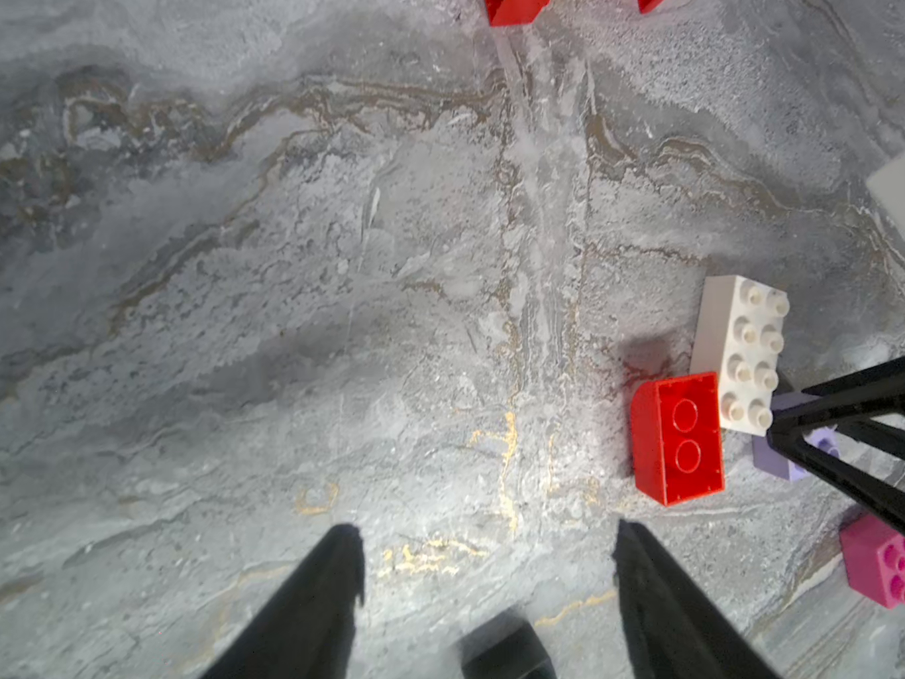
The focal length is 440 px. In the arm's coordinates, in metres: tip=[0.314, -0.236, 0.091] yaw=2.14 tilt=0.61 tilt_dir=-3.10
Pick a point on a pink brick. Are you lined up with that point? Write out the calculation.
Pink brick: at (887, 572)
Where the gripper would land if lowered vertically: (421, 449)
Offset right in the image ≈ 0.237 m
Offset up in the image ≈ -0.076 m
Image right, in the arm's axes = (cos(yaw), sin(yaw)) = (cos(2.14), sin(2.14)) = (-0.539, 0.842)
Image up, in the arm's axes = (-sin(yaw), cos(yaw)) = (-0.842, -0.539)
Move = offset right × image right + offset up × image up = 0.237 × (-0.539, 0.842) + (-0.076) × (-0.842, -0.539) = (-0.064, 0.241) m
Target = tip + move = (0.314, -0.236) + (-0.064, 0.241) = (0.250, 0.005) m
Length of the move = √((-0.064)² + 0.241²) = 0.249 m
Lined up (within 0.02 m)? 0.249 ≥ 0.02, so no
